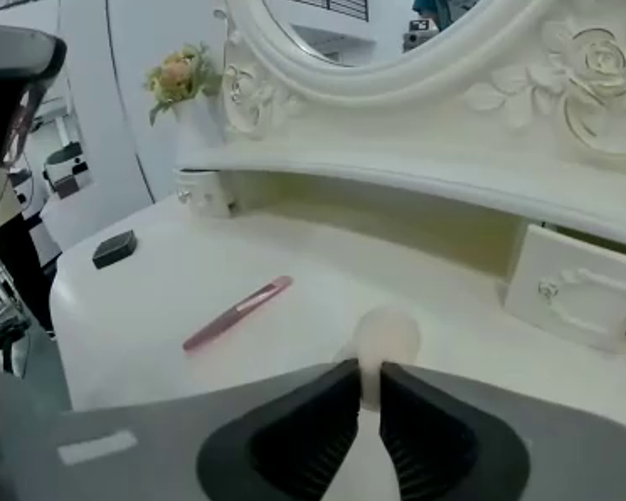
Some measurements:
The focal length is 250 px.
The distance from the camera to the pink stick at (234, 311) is 21.5 centimetres.
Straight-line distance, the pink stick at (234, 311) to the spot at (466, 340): 18.3 centimetres.
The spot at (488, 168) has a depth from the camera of 17.2 centimetres.
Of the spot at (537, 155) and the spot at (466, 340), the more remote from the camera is the spot at (537, 155).
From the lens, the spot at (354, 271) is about 24.1 centimetres away.
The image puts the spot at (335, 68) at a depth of 28.3 centimetres.
